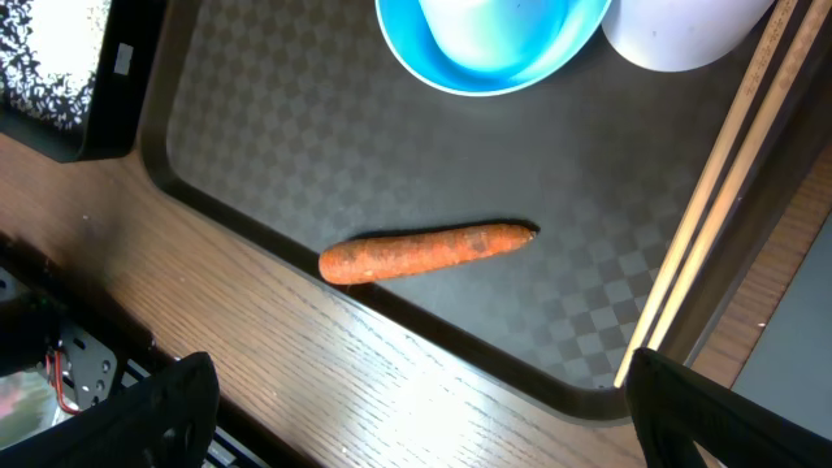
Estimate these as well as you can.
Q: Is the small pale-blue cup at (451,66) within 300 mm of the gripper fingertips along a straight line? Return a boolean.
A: True
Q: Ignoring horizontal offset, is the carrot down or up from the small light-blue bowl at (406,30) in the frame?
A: down
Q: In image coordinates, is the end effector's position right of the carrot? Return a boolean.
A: True
